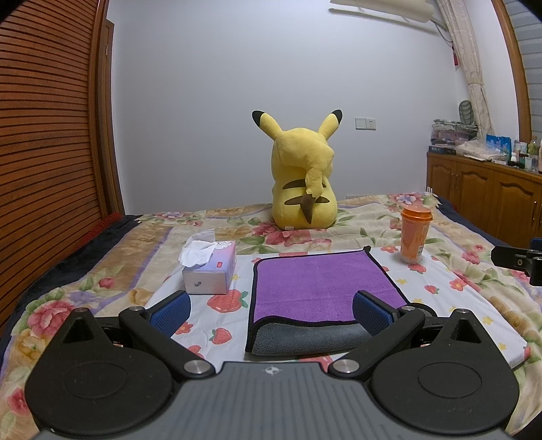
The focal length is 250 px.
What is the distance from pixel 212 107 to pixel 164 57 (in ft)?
1.978

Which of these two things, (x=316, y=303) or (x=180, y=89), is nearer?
(x=316, y=303)

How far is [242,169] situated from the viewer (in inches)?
70.14

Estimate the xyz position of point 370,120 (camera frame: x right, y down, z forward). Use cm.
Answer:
(73.5, -86.6, 168.6)

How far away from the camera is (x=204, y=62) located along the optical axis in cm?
147.8

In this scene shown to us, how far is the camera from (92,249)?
637 millimetres

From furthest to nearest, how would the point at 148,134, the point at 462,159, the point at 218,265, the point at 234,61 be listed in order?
the point at 148,134 > the point at 234,61 > the point at 462,159 > the point at 218,265

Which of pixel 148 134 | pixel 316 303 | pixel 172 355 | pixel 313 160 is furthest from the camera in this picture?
pixel 148 134

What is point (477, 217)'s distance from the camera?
126.0 cm

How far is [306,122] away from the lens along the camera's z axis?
168.6 centimetres

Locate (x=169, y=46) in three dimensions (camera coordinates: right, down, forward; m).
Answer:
(-0.788, -1.423, 1.398)

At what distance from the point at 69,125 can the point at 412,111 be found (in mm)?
2193

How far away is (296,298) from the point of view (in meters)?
0.464

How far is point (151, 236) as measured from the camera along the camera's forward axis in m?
0.802

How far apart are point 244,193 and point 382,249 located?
4.410 ft

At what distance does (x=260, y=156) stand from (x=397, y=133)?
1.108 m

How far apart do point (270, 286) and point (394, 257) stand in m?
0.337

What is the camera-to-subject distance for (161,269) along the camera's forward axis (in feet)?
2.020

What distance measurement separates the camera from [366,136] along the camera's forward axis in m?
1.731

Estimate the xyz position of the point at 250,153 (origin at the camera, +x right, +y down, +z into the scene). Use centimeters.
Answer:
(-16.4, -57.9, 174.5)

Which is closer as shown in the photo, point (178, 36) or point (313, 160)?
point (313, 160)

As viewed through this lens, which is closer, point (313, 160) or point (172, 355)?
point (172, 355)

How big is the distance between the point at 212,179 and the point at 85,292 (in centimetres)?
144.7
